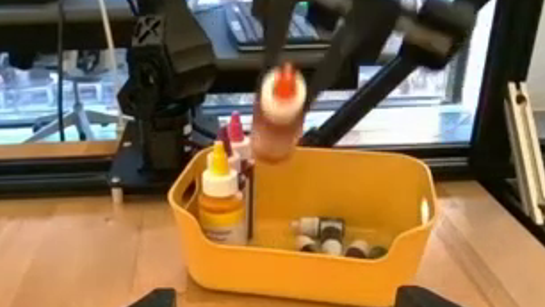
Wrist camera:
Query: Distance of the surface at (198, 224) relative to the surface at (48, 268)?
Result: 5.8 inches
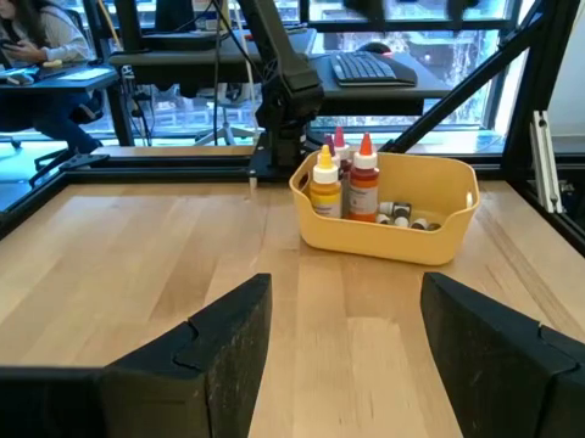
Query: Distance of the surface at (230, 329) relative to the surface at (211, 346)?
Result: 0.3 inches
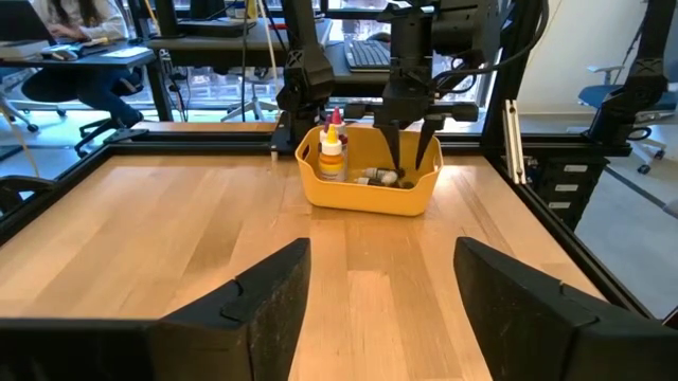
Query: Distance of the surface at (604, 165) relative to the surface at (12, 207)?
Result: 40.0 inches
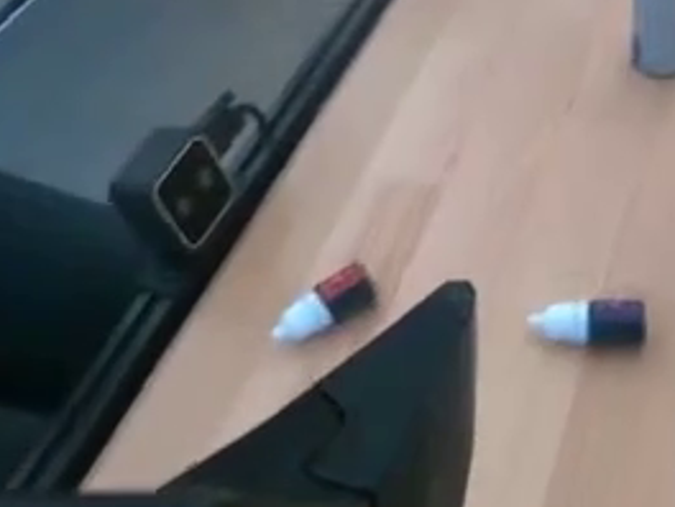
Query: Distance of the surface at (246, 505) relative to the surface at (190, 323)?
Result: 14.6 inches
